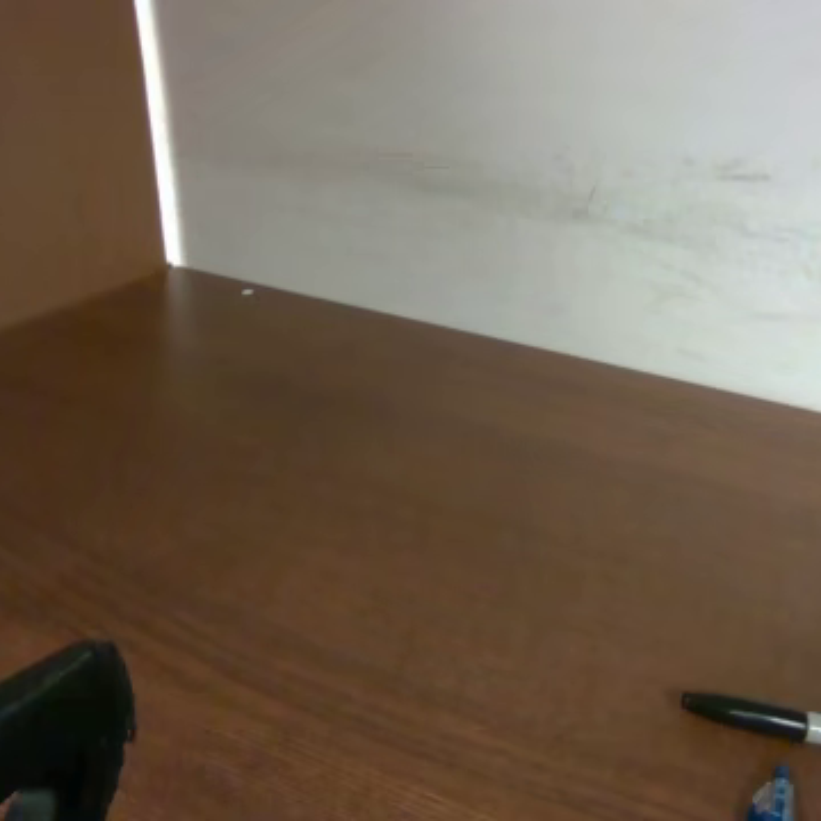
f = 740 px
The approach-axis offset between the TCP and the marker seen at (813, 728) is 14.7 centimetres.
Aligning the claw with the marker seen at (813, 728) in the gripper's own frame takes 13.1 centimetres to the right and 18.1 centimetres down.
